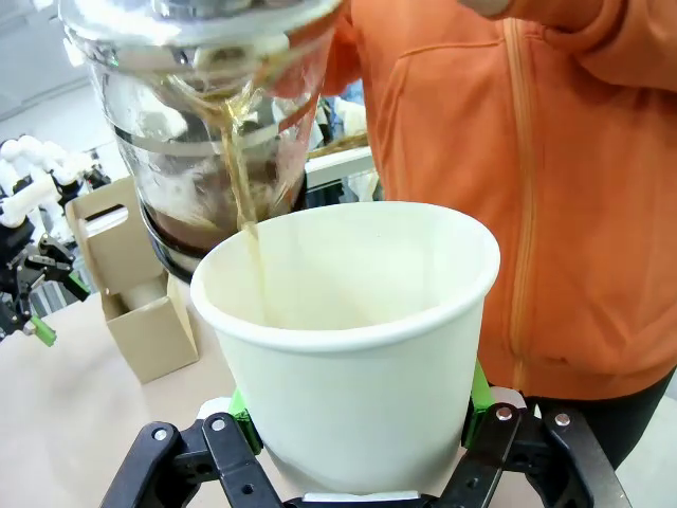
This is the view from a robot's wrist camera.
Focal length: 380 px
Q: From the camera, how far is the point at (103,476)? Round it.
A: 27 cm.
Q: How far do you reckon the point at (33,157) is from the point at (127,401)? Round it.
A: 205 cm.
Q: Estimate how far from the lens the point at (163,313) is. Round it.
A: 39 cm.
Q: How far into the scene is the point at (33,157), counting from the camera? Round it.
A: 160 cm.
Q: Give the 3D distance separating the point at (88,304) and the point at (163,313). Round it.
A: 43 cm.
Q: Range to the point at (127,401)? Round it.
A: 37 cm.
